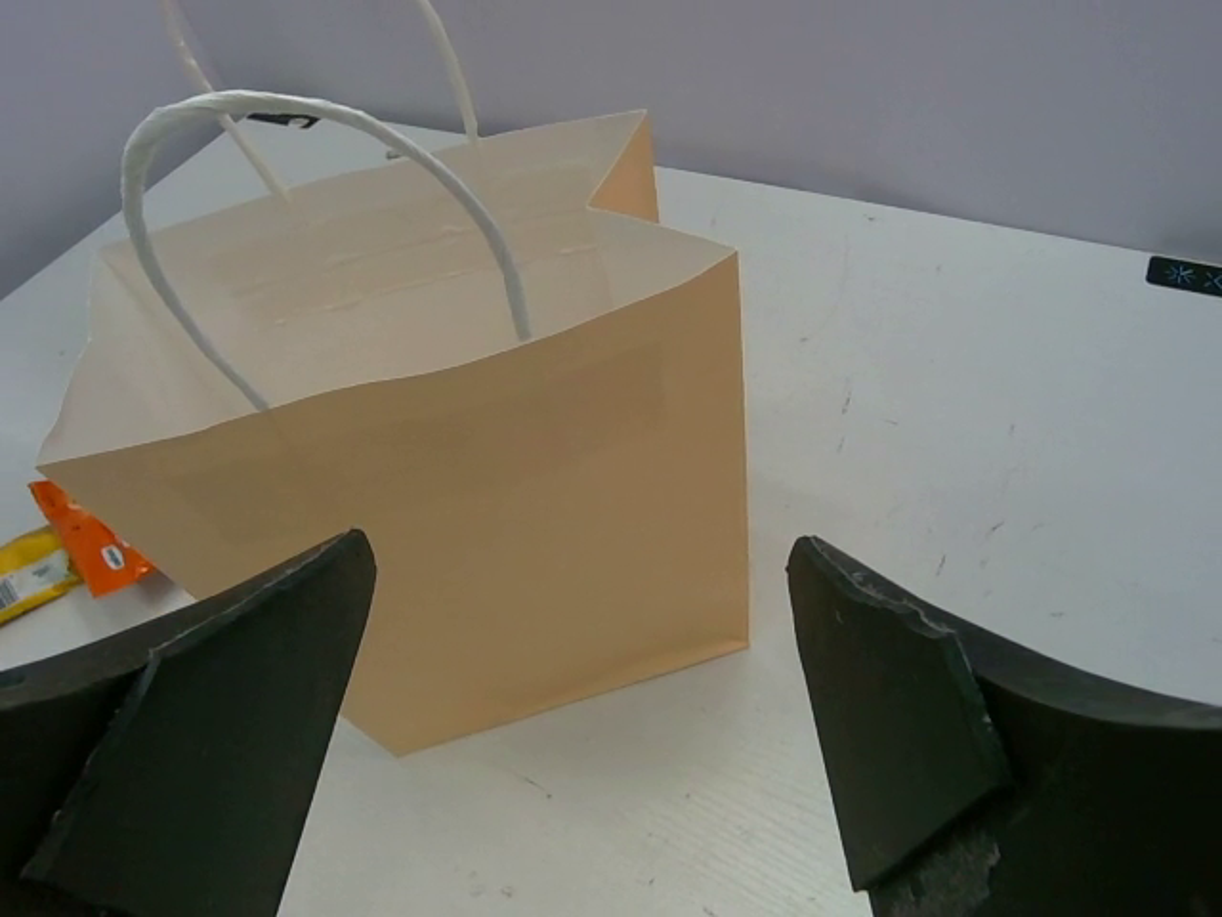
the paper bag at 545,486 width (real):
0.203 meters
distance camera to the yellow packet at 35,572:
0.513 meters
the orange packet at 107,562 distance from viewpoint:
0.480 meters
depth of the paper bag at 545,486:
0.262 meters
